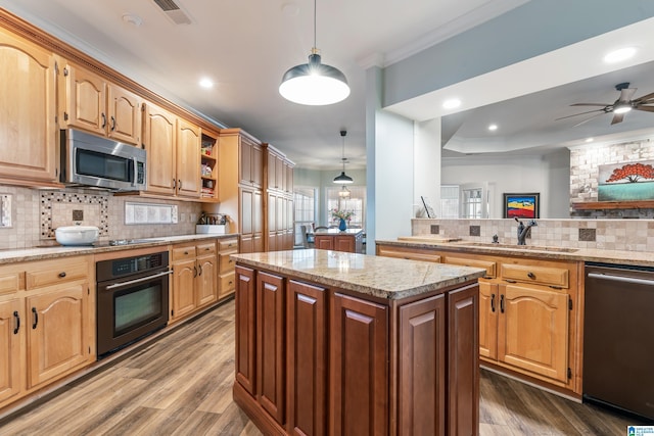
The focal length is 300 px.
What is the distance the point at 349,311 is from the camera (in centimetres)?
113

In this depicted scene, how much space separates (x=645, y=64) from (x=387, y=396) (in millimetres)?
3007

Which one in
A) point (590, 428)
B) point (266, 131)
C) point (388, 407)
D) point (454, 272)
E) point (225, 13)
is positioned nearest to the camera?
point (388, 407)

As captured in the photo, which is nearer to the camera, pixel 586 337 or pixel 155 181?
pixel 586 337

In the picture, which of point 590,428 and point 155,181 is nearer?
point 590,428

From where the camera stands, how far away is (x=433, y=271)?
53.5 inches

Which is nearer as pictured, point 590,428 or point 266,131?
point 590,428

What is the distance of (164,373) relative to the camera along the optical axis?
2.33 metres

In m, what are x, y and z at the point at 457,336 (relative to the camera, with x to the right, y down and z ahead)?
(0.52, 0.47, 1.22)

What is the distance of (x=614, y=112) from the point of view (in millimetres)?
2377

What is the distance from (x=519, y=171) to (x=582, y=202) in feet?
1.92

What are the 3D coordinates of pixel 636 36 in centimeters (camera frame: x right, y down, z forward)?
(186, -110, 184)

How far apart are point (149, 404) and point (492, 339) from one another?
2389 millimetres

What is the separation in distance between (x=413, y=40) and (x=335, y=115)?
2.12 meters

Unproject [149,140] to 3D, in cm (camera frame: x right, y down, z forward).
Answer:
(-185, -81, 317)

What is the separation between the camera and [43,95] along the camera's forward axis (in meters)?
2.16

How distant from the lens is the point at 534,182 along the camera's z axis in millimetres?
2754

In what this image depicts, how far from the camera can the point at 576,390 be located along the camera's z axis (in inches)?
75.5

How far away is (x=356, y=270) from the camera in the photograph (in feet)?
4.56

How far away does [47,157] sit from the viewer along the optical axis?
219cm

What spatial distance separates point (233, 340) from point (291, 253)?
1.50m

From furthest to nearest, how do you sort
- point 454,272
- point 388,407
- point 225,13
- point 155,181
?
point 155,181 → point 225,13 → point 454,272 → point 388,407

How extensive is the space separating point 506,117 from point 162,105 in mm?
3597
